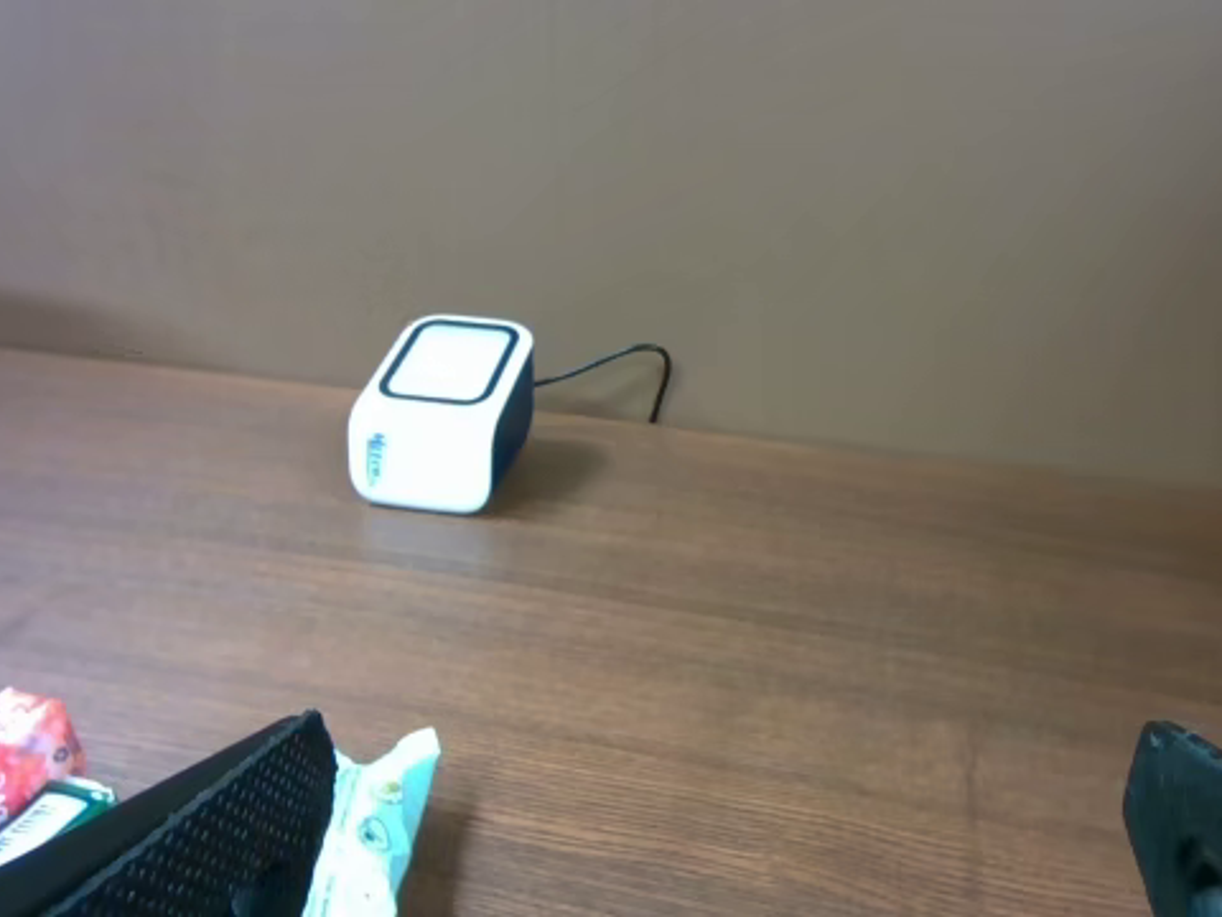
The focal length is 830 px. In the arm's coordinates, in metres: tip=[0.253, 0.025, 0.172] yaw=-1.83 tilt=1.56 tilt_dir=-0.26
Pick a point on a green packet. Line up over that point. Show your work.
Green packet: at (72, 801)
Where the gripper would land: below the picture
Error right in the picture ≈ -0.199 m
Error up in the picture ≈ 0.115 m
Picture right, in the arm's axes = (cos(yaw), sin(yaw)) = (cos(-1.83), sin(-1.83)) = (-0.256, -0.967)
Picture up, in the arm's axes = (-sin(yaw), cos(yaw)) = (0.967, -0.256)
Move = error right × picture right + error up × picture up = -0.199 × (-0.256, -0.967) + 0.115 × (0.967, -0.256) = (0.162, 0.163) m
Goal = tip + move = (0.253, 0.025) + (0.162, 0.163) = (0.415, 0.188) m
Distance to move = √(0.162² + 0.163²) = 0.230 m
Lined up before moving (within 0.02 m)? 0.230 ≥ 0.02, so no
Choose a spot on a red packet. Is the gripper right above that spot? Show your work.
Red packet: at (6, 750)
Where the gripper would land: below the picture
Error right in the picture ≈ -0.218 m
Error up in the picture ≈ 0.119 m
Picture right, in the arm's axes = (cos(yaw), sin(yaw)) = (cos(-1.83), sin(-1.83)) = (-0.256, -0.967)
Picture up, in the arm's axes = (-sin(yaw), cos(yaw)) = (0.967, -0.256)
Move = error right × picture right + error up × picture up = -0.218 × (-0.256, -0.967) + 0.119 × (0.967, -0.256) = (0.171, 0.180) m
Goal = tip + move = (0.253, 0.025) + (0.171, 0.180) = (0.424, 0.205) m
Distance to move = √(0.171² + 0.180²) = 0.248 m
Lined up (within 0.02 m)? 0.248 ≥ 0.02, so no
